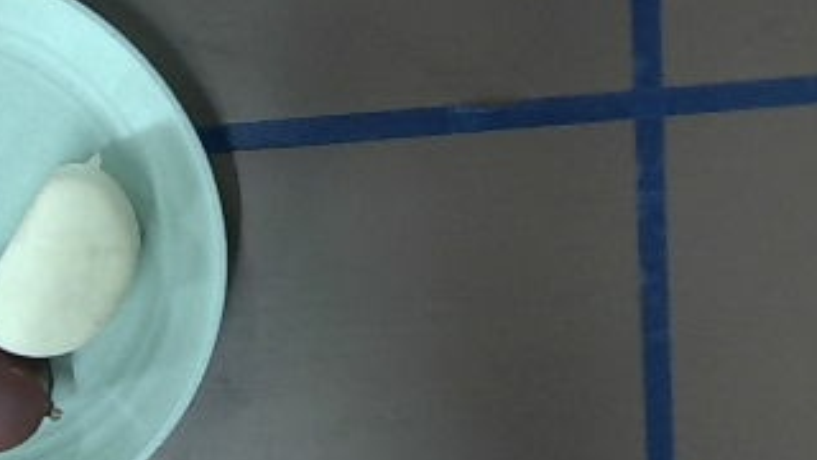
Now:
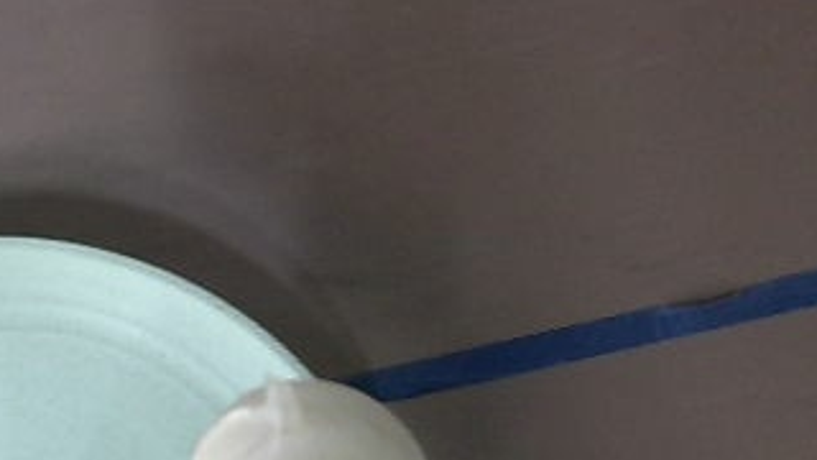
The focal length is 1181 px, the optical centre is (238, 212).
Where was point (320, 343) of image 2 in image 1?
[194, 95]
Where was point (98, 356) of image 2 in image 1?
[22, 78]
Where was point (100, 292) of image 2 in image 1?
[30, 22]
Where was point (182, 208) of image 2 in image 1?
out of view
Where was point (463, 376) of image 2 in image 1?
[298, 139]
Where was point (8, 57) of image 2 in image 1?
out of view
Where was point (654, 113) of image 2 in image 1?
out of view
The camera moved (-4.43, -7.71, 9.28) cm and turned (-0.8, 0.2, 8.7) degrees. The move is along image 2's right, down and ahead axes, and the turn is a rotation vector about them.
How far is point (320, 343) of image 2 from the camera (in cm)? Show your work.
Same point in image 1: (194, 95)
Lens distortion: small
Without the rotation = (194, 95) rotated by (0.8, -0.2, -8.7) degrees = (171, 87)
Shift in y = 87 - 343 = -256 px
Pixels from centre = 87 - 212 = -125 px
Depth = (focal length * move down - pixels from centre * move ahead) / shift = (1181 * (-7.71) - (-125) * 9.28) / (-256) = (-9105.51 - (-1160)) / (-256) = -7945.51 / (-256) = 31.0 cm
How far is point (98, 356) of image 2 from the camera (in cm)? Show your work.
Same point in image 1: (22, 78)
Lens distortion: small
Without the rotation = (22, 78) rotated by (0.8, -0.2, -8.7) degrees = (-2, 96)
Shift in y = 96 - 356 = -260 px
Pixels from centre = 96 - 212 = -116 px
Depth = (focal length * move down - pixels from centre * move ahead) / shift = (1181 * (-7.71) - (-116) * 9.28) / (-260) = (-9105.51 - (-1076.48)) / (-260) = -8029.03 / (-260) = 30.9 cm
